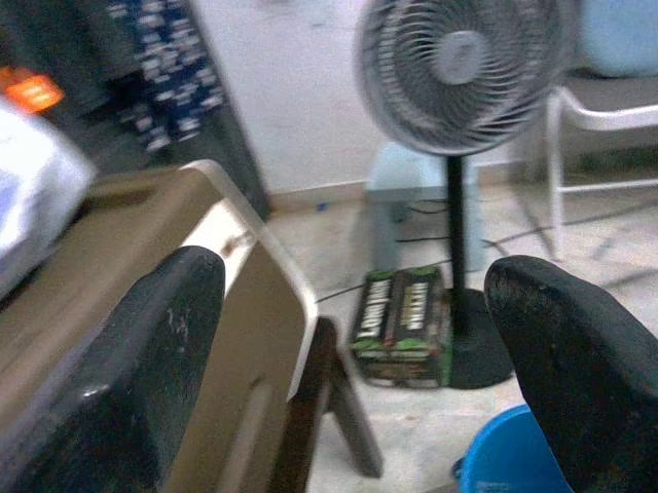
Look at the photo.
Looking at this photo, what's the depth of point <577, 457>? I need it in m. Around 0.070m
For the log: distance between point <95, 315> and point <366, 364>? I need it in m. Around 0.697m
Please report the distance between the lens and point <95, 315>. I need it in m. Around 0.249m
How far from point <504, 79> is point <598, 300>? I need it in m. Around 0.520m
